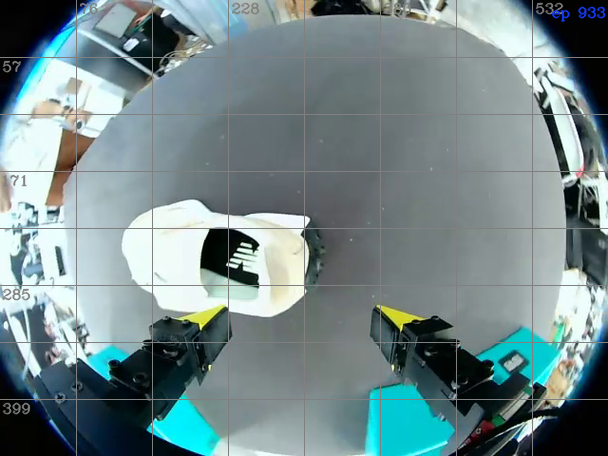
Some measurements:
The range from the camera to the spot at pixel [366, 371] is 23 cm.
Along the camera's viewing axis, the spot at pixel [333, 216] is 22 cm out.
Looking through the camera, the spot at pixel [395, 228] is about 22 cm away.
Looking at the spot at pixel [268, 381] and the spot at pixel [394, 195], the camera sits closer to the spot at pixel [394, 195].
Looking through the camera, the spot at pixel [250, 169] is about 23 cm away.
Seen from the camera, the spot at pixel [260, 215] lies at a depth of 23 cm.
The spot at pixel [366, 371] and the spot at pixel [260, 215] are 27 cm apart.
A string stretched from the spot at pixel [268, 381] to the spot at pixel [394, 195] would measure 33 cm.
